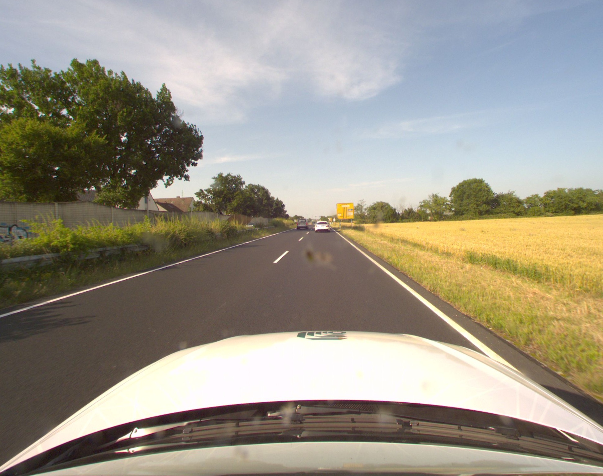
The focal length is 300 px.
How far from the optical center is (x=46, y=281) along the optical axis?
793 cm

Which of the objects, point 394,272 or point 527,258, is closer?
point 394,272

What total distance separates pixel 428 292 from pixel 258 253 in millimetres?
9533

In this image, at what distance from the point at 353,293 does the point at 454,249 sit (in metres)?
12.5

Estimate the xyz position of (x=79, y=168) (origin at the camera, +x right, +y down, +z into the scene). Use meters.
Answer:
(-19.22, -6.04, 26.76)

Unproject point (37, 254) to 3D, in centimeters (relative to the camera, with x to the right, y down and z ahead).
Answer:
(-673, 39, 811)

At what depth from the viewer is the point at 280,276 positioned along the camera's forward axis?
846 cm

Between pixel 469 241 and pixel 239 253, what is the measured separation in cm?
1553

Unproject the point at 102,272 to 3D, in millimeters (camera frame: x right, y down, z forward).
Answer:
(-6016, 1007, 9570)

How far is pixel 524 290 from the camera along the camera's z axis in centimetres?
609

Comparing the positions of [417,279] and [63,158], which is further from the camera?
[63,158]

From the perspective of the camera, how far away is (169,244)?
14.3m

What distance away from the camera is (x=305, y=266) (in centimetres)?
1015

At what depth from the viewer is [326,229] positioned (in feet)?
119

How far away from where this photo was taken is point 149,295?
6.56 metres

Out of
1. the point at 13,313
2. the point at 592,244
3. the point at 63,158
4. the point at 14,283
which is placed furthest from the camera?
the point at 63,158

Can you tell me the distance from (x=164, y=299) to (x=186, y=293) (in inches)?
25.6

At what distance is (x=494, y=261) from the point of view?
38.6 feet

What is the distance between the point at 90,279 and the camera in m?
8.46

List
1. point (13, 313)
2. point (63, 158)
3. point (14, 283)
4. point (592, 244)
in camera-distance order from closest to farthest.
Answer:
point (13, 313) < point (14, 283) < point (592, 244) < point (63, 158)

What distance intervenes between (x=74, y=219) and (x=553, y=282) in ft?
101

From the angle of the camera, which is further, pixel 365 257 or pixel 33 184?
pixel 33 184

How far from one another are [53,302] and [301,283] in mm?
4945
